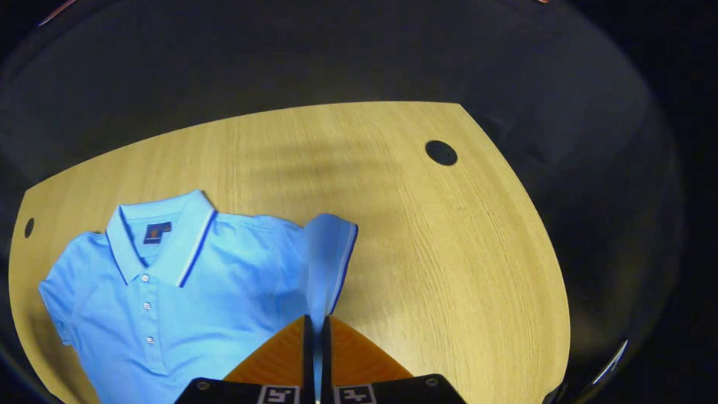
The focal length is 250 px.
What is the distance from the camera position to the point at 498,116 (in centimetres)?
46.8

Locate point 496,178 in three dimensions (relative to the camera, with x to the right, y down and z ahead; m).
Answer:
(0.228, -0.046, 0.357)

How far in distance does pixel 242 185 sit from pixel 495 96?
0.507 meters

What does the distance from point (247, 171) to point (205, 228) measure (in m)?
0.103

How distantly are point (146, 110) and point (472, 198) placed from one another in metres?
0.503

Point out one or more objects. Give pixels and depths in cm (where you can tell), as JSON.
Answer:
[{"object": "tabletop", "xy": [433, 254], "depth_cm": 26.7}, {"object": "sleeve", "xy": [327, 254]}, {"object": "shirt", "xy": [180, 300], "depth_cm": 18.3}]

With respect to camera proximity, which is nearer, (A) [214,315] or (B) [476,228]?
(A) [214,315]

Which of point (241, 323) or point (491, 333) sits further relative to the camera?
point (491, 333)

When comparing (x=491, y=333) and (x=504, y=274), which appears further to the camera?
(x=504, y=274)

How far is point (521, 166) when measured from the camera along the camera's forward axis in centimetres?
51.7

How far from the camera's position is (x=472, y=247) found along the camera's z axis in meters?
0.279

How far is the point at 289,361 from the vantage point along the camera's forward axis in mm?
82

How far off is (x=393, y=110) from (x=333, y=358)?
41.7 centimetres

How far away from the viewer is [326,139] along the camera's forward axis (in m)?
0.340

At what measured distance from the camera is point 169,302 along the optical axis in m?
0.178

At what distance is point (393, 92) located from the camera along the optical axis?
1.277 feet

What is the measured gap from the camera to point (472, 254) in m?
0.274

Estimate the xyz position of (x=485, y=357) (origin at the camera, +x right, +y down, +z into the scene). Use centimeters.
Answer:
(16.0, 19.5, 20.2)
